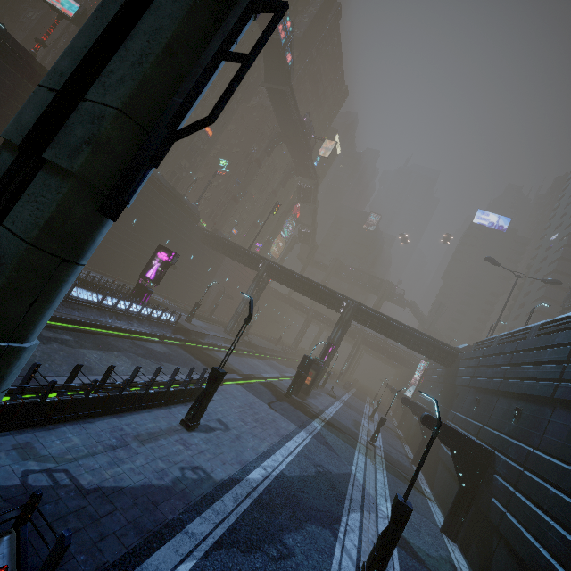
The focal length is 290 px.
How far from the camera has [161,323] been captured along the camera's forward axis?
84.5 ft

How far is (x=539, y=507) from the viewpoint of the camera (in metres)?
10.7

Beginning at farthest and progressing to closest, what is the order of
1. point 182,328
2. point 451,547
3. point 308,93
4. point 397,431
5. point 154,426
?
1. point 308,93
2. point 397,431
3. point 182,328
4. point 451,547
5. point 154,426

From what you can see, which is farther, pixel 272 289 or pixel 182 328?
pixel 272 289

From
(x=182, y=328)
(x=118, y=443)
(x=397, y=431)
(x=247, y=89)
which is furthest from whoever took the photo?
(x=247, y=89)

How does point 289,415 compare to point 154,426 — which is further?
point 289,415

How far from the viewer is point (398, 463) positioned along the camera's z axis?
23422 millimetres

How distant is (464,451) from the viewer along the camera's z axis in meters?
15.2

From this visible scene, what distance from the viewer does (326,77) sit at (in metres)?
79.4

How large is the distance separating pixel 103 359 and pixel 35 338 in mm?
14026

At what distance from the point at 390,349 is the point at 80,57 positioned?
227ft

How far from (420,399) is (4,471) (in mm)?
43155

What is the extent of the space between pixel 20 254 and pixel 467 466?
783 inches

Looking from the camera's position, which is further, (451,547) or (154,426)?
(451,547)

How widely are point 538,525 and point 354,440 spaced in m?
13.9

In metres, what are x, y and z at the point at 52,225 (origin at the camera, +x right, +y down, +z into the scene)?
(-2.63, -0.68, 3.21)

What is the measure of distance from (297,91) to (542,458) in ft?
260

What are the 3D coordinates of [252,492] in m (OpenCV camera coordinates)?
(-1.09, 6.90, 9.54)

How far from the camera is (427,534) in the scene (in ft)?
44.7

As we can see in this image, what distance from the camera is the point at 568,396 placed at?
11.7 m

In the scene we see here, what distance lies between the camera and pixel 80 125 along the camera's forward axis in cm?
344

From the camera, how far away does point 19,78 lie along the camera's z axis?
22.1 m

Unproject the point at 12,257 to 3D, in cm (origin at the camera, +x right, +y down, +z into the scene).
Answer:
(-302, -31, 317)
